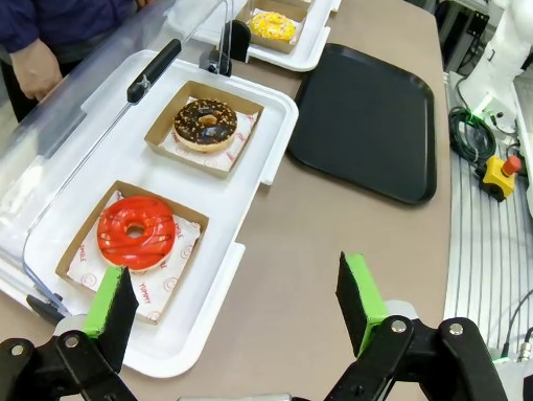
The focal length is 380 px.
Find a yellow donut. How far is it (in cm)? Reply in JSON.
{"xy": [269, 24], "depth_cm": 71.4}
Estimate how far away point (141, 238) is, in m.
0.42
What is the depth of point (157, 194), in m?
0.49
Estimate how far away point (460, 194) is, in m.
0.71
